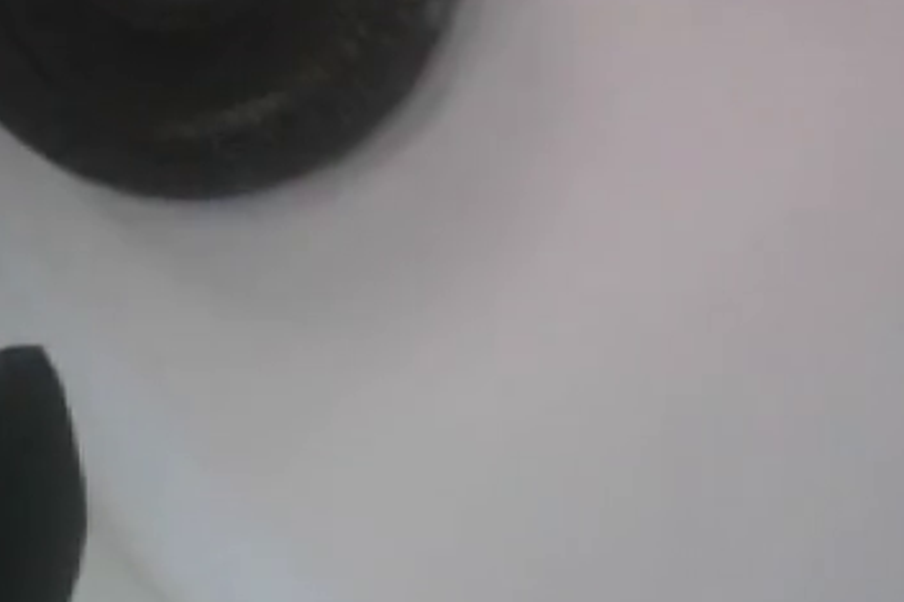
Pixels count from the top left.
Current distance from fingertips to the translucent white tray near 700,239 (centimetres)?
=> 9.3 centimetres
